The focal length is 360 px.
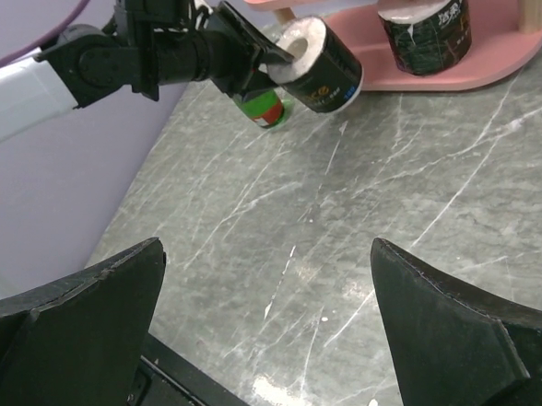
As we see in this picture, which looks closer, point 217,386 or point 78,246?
point 217,386

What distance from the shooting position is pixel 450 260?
0.398 meters

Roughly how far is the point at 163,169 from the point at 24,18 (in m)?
0.375

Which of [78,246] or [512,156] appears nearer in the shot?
[512,156]

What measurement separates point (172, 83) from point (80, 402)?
368 mm

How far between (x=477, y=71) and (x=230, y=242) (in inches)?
16.86

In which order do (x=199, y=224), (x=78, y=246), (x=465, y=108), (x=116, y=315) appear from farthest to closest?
1. (x=78, y=246)
2. (x=199, y=224)
3. (x=465, y=108)
4. (x=116, y=315)

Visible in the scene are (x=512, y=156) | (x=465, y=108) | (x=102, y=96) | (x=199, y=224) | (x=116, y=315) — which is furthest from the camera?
(x=199, y=224)

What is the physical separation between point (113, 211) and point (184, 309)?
15.60 inches

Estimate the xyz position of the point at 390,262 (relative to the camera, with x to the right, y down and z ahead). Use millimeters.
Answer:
(40, 20, 122)

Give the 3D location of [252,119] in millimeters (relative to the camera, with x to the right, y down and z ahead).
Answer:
(-34, -151, 652)

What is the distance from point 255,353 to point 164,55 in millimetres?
379

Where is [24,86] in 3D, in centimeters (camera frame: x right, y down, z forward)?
(-22.1, -10.5, 32.5)

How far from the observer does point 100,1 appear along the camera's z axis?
77.5 centimetres

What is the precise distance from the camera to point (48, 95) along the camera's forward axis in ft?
1.107

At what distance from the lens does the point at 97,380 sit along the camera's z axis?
0.097 m

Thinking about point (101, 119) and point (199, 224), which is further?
point (101, 119)

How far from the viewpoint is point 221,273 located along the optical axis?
22.62 inches

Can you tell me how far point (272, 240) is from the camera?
0.550 metres

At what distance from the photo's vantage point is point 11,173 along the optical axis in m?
0.701

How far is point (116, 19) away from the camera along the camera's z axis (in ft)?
1.193

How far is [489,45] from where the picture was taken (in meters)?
0.460

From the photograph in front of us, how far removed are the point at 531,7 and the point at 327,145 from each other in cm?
30.2
